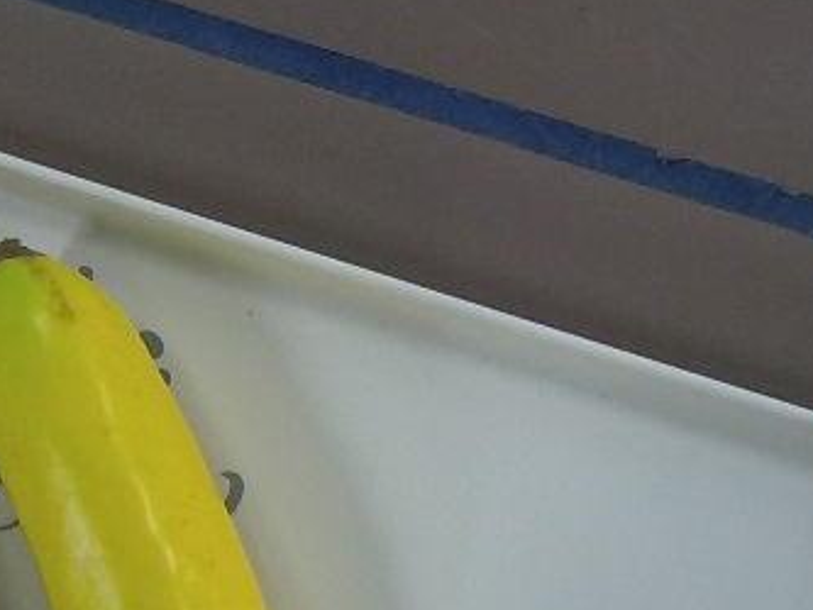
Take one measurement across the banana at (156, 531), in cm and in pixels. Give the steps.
Real size ≈ 3.9 cm
Edges: (37, 564), (223, 513)
Size in the image = √((223 − 37)² + (564 − 513)²) = 193 px
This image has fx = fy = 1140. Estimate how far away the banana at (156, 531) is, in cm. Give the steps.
Depth = focal length × real size ÷ size in the image = 1140 × 3.9 ÷ 193 = 23.0 cm
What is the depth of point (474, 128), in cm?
28.5
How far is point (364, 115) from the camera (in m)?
0.28
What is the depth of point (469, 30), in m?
0.29
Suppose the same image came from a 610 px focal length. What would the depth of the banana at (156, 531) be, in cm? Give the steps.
Depth = focal length × real size ÷ size in the image = 610 × 3.9 ÷ 193 = 12.3 cm
